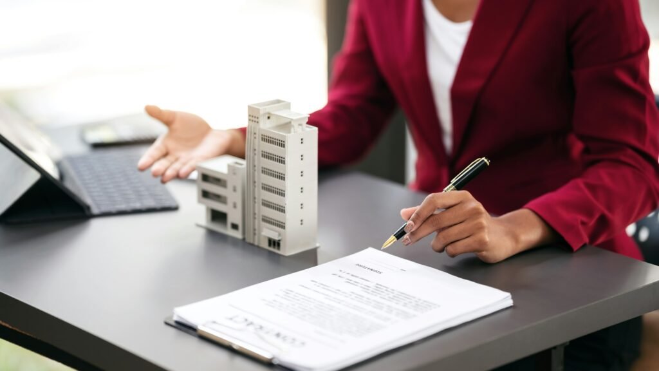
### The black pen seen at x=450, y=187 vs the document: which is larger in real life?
the document

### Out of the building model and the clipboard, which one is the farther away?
the building model

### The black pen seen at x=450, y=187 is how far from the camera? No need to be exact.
1.4m

